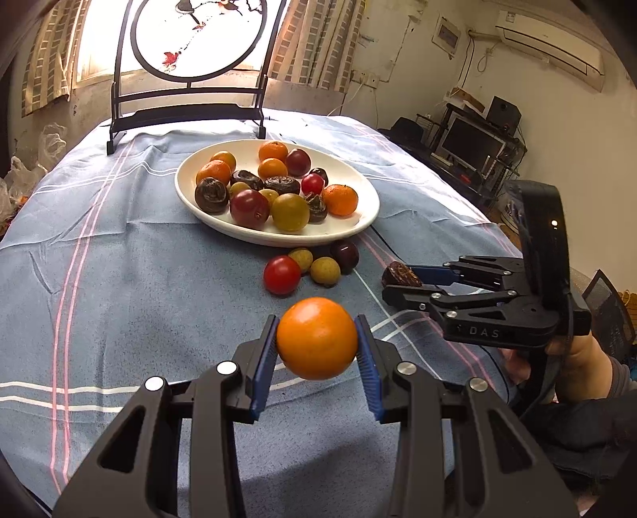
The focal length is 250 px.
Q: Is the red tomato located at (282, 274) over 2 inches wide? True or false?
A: False.
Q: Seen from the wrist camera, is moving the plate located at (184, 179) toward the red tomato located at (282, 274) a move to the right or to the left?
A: Right.
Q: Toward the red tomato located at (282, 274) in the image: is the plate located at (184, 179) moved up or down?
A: Down.
